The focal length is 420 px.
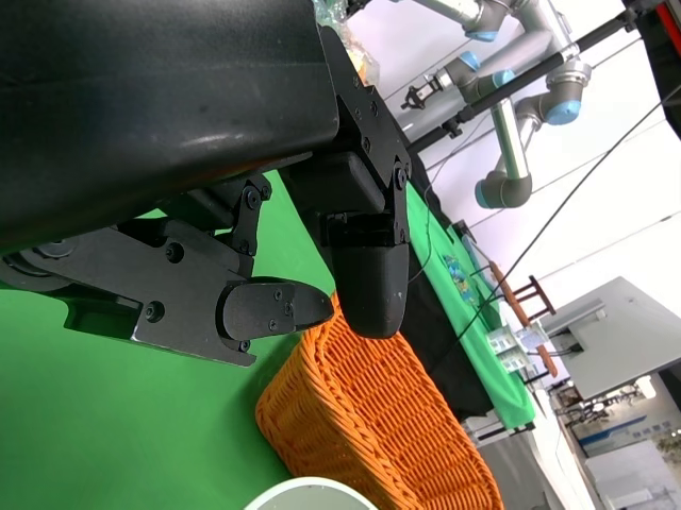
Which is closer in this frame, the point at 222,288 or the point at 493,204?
the point at 222,288

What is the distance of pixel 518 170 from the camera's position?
135.1cm

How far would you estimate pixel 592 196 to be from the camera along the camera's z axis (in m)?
1.72

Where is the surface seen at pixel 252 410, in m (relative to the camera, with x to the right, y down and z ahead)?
(-0.071, 0.117, 0.315)

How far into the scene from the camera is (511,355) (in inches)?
37.72

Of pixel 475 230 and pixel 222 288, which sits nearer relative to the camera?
pixel 222 288

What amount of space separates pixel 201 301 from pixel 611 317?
1504mm

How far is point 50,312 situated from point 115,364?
0.04 m

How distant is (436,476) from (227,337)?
1.316ft

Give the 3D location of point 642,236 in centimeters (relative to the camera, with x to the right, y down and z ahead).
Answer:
(124.0, -8.4, 173.7)

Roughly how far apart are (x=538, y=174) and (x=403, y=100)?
699mm

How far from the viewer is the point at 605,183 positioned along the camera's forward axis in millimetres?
1695

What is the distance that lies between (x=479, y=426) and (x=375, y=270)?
96.1 cm

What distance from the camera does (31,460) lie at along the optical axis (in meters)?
0.18

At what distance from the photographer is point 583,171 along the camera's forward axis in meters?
1.72

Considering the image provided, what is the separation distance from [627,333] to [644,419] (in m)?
4.26

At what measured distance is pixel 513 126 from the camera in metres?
1.29

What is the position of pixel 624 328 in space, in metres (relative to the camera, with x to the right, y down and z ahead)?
(0.834, 0.219, 1.245)

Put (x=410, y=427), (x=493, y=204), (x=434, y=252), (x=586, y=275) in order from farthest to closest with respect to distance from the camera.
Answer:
(x=586, y=275)
(x=493, y=204)
(x=434, y=252)
(x=410, y=427)

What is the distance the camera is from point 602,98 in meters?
1.61

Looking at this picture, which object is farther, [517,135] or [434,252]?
[517,135]

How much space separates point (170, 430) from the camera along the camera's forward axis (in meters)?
0.25

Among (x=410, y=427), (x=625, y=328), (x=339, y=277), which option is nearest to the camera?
(x=339, y=277)
